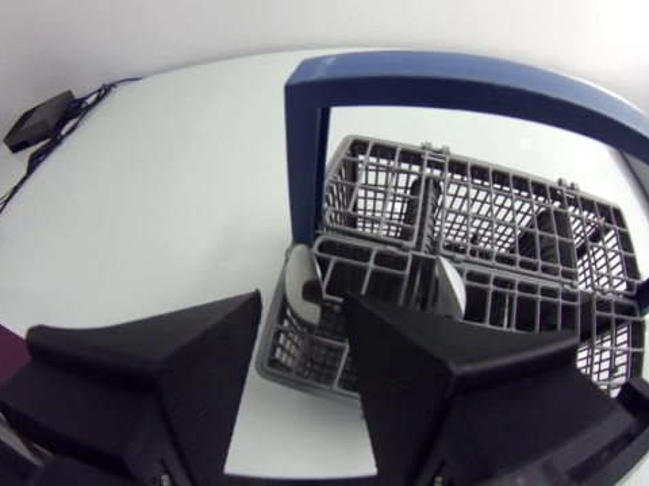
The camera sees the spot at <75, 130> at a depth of four hundred forty-nine millimetres.
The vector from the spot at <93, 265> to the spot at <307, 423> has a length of two hundred ninety millimetres.
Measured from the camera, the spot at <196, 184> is three hundred thirty-three millimetres away.
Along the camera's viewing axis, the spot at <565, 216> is one hundred forty-nine millimetres out.
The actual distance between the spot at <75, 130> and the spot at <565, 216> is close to seven hundred sixty-five millimetres.
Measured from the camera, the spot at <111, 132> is four hundred eighteen millimetres away.
